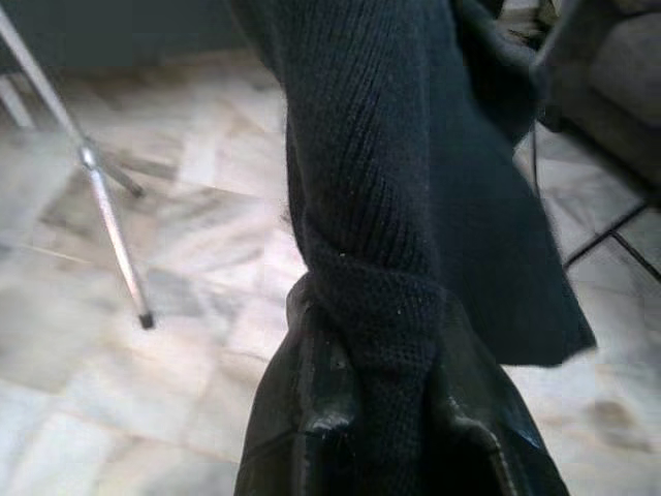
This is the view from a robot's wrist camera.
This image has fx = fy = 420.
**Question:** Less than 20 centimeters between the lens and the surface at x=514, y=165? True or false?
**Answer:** True.

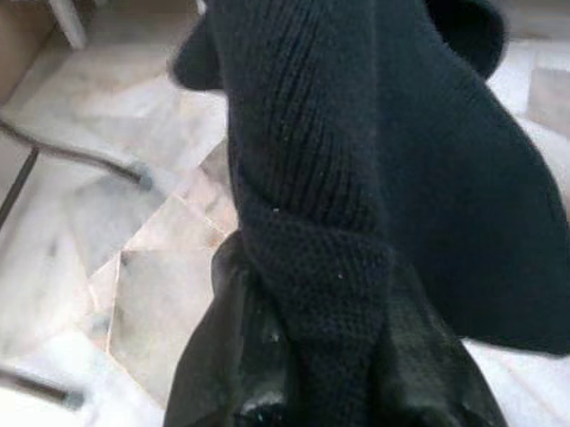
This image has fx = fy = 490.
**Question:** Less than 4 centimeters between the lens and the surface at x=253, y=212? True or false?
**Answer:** False.

